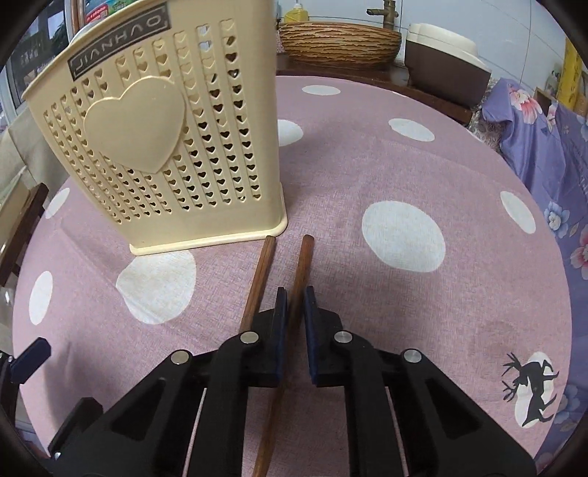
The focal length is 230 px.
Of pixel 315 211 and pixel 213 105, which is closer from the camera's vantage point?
pixel 213 105

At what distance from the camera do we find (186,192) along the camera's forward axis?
11.4 cm

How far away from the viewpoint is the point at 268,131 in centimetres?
9.5

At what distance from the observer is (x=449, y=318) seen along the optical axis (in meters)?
0.114

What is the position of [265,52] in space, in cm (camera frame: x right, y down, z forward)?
(-1.1, -7.0, 6.4)

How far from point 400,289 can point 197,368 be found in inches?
4.73

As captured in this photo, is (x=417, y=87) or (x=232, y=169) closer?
(x=232, y=169)

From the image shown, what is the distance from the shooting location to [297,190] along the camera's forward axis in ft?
0.598

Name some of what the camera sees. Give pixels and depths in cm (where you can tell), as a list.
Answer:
- cream perforated utensil basket (161, 146): 8.7 cm
- purple floral cloth (551, 146)
- rice cooker (444, 51)
- woven basin (338, 40)

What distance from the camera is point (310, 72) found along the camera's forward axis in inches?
18.05

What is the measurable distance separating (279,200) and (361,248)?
0.206ft

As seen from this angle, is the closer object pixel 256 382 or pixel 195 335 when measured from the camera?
pixel 256 382

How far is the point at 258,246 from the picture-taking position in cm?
15.2

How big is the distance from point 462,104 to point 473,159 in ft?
1.009

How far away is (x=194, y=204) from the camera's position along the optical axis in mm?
123

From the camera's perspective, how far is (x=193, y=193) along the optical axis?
0.382 feet

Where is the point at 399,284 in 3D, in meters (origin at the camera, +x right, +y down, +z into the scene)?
(0.067, 0.030, 0.131)

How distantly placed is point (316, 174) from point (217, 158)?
109mm
